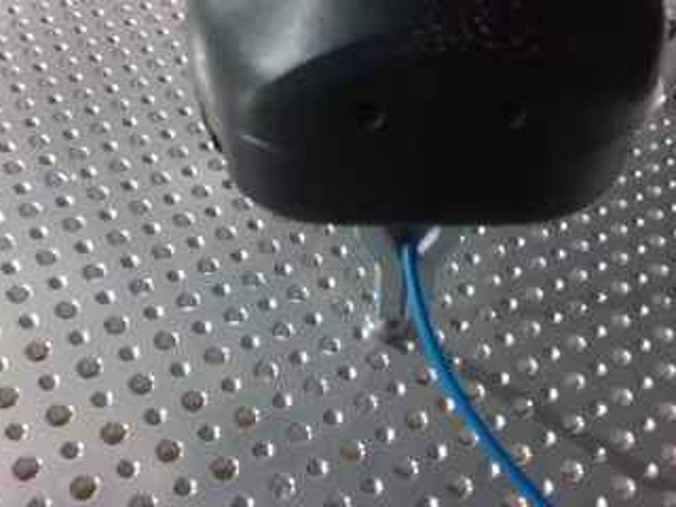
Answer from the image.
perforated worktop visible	Y
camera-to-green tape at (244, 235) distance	not in frame
